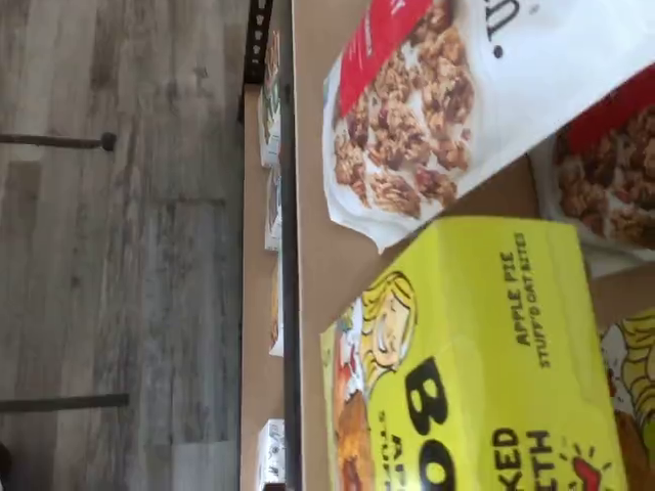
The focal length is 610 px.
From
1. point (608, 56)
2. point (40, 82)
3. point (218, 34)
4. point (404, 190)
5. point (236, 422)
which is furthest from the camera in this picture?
point (218, 34)

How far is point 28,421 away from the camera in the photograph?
94.6 centimetres

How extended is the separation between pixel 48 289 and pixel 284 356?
78.8 cm

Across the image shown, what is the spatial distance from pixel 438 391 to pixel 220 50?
121.9 cm

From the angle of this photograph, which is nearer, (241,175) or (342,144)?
(342,144)

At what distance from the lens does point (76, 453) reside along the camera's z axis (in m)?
0.941

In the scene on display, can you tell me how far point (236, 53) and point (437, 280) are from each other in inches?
47.19

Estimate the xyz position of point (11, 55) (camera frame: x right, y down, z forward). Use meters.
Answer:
(-0.615, -0.380, 1.175)

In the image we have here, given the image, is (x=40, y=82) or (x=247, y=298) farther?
(x=40, y=82)

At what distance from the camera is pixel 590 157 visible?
0.328 metres

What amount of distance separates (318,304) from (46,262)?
85.4 cm

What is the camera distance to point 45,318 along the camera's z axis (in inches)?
39.62

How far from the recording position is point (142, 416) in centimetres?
97.9

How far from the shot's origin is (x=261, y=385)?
37.93 inches

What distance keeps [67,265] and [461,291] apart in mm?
995

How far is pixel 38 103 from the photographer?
1147 millimetres

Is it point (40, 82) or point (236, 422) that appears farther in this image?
point (40, 82)

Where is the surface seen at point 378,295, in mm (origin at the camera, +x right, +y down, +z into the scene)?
(16, 15, 234)

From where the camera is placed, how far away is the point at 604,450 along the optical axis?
16.6cm

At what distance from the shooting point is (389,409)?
0.211 metres

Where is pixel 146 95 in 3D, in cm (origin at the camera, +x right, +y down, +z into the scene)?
(-36.5, -31.0, 119.6)

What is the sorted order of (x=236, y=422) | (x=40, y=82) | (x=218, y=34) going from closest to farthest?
(x=236, y=422) → (x=40, y=82) → (x=218, y=34)

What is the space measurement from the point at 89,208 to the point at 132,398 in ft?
1.129
